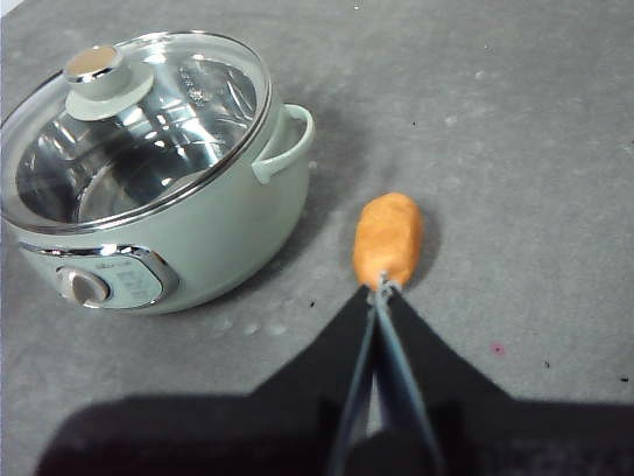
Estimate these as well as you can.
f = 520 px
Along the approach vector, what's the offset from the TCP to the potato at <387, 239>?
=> 26.3 centimeters
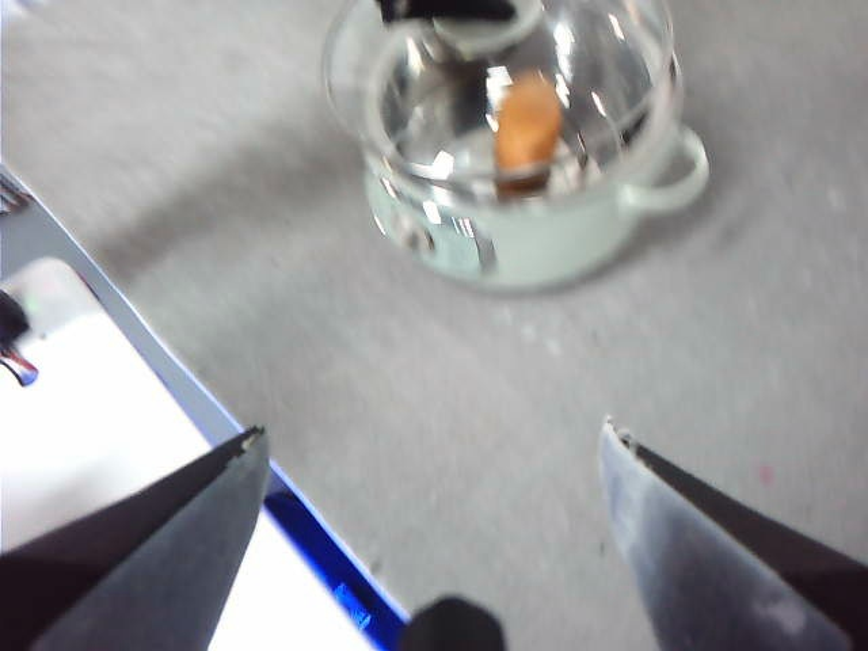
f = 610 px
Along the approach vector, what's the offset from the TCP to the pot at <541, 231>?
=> 30.5 centimeters
